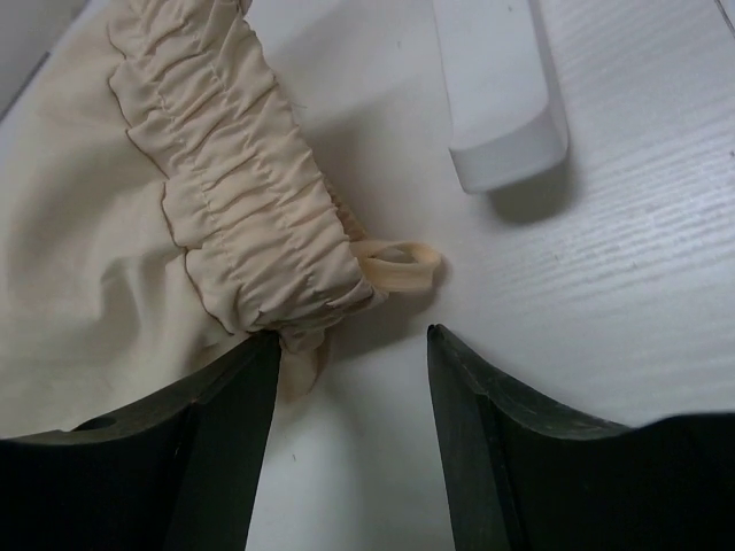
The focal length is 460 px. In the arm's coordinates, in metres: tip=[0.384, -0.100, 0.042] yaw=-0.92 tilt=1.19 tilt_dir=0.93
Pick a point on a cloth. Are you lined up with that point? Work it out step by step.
Cloth: at (175, 224)
Where the gripper would land if lowered straight down: (353, 337)
Offset right in the picture ≈ -0.025 m
Offset up in the picture ≈ 0.030 m
Picture right, in the arm's axes = (cos(yaw), sin(yaw)) = (cos(-0.92), sin(-0.92)) = (0.606, -0.796)
Picture up, in the arm's axes = (-sin(yaw), cos(yaw)) = (0.796, 0.606)
Move = offset right × picture right + offset up × picture up = -0.025 × (0.606, -0.796) + 0.030 × (0.796, 0.606) = (0.009, 0.038) m
Goal = tip + move = (0.384, -0.100) + (0.009, 0.038) = (0.393, -0.062) m
Distance to move = √(0.009² + 0.038²) = 0.039 m
Lined up (within 0.02 m)? 0.039 ≥ 0.02, so no
